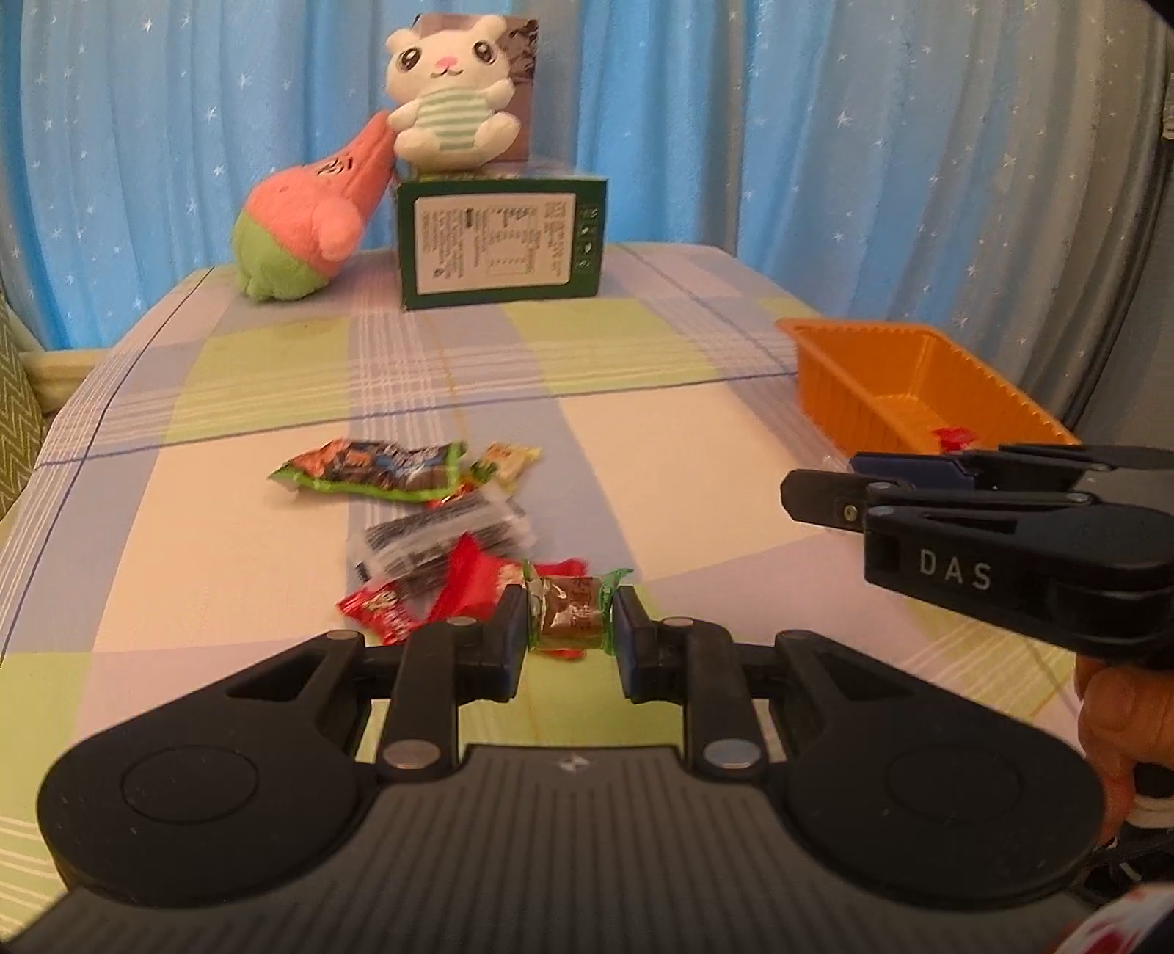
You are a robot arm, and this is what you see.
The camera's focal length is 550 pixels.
1. Is the strip of image to the left of the green packet at (376, 468) wider than the strip to its right?
No
2. Does the green packet at (376, 468) come before or after the image centre in a right-to-left scan?
After
